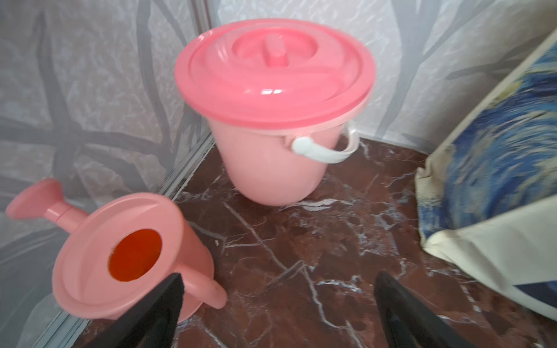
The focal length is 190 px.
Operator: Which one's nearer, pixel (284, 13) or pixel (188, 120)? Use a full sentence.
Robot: Between pixel (284, 13) and pixel (188, 120), the one closer to the camera is pixel (284, 13).
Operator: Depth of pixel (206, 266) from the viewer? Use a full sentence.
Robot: Pixel (206, 266) sits 0.223 m from the camera.
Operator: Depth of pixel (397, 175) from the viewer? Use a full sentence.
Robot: Along the camera's viewing axis, pixel (397, 175) is 0.362 m out.
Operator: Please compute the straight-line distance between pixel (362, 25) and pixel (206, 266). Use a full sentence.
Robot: The distance from pixel (362, 25) to pixel (206, 266) is 0.407 m.
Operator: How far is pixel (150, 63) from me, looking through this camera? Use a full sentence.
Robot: The distance between the camera and pixel (150, 63) comes out to 0.312 m.
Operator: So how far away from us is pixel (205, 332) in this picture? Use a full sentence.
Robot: The distance from the camera to pixel (205, 332) is 0.221 m.
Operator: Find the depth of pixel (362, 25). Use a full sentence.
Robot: Pixel (362, 25) sits 0.321 m from the camera.
